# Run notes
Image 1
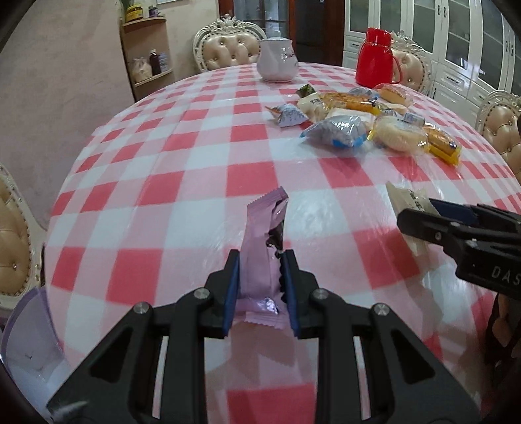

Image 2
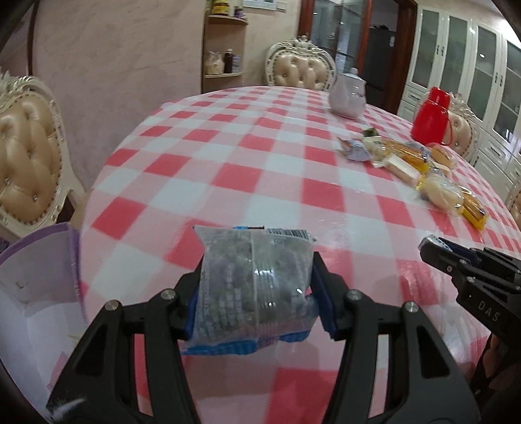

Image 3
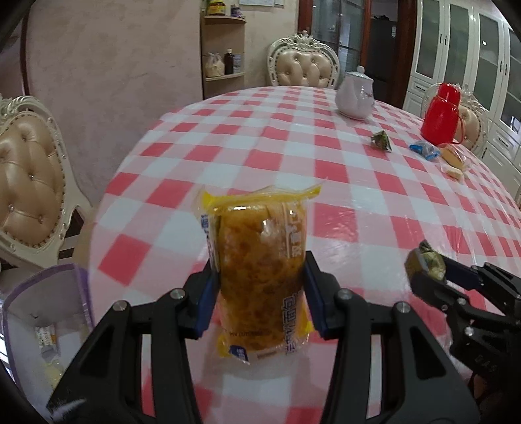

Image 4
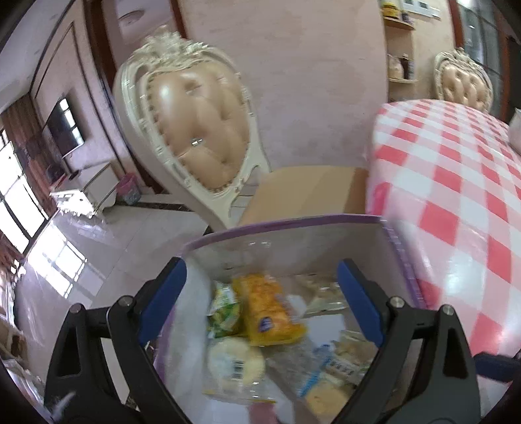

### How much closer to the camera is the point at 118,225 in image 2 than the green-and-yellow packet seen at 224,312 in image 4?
6.4 cm

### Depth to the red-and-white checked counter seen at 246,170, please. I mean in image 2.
Approximately 27.2 cm

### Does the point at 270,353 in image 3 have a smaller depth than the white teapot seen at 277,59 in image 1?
Yes

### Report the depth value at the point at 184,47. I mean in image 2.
Approximately 67.9 cm

